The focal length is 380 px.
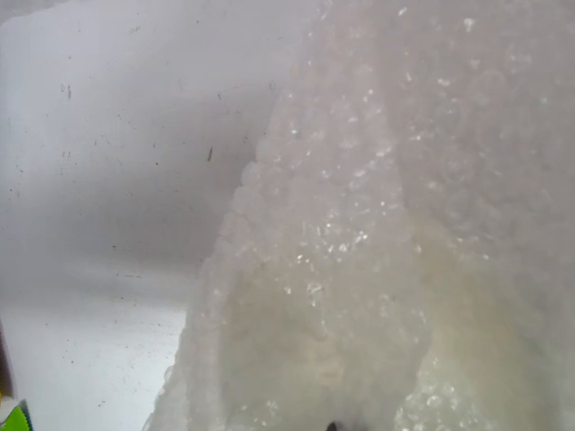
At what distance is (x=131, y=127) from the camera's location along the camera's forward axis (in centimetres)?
27.7

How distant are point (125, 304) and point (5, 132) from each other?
0.214 m

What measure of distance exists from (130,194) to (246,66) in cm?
12.3

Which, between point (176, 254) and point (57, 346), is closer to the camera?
point (176, 254)

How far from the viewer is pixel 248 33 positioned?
0.703 feet

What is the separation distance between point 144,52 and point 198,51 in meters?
0.050

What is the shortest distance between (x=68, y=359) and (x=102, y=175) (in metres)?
0.147

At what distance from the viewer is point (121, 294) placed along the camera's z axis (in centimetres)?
29.0

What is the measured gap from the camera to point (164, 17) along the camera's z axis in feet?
0.835

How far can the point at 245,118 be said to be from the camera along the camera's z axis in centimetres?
21.6

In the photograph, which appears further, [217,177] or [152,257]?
[152,257]

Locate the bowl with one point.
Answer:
[325,347]

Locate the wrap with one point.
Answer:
[455, 125]

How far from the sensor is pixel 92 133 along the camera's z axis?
30.5cm

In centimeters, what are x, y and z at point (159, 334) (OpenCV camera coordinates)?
(-8.2, 7.4, 26.7)

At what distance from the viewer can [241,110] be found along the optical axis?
0.218m

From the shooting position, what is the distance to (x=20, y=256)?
1.248ft

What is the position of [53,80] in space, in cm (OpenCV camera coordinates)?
(-18.1, -9.9, 33.7)

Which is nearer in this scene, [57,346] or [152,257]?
[152,257]
